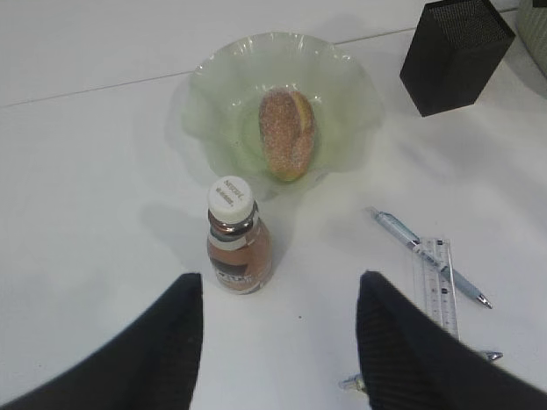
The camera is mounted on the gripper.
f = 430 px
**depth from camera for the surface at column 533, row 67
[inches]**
22.3 inches

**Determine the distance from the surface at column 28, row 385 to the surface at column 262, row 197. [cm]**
28.3 centimetres

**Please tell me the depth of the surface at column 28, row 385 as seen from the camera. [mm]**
401 millimetres

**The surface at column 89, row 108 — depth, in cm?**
54.3 centimetres

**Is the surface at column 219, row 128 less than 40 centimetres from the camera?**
no

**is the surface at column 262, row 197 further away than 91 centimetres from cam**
no

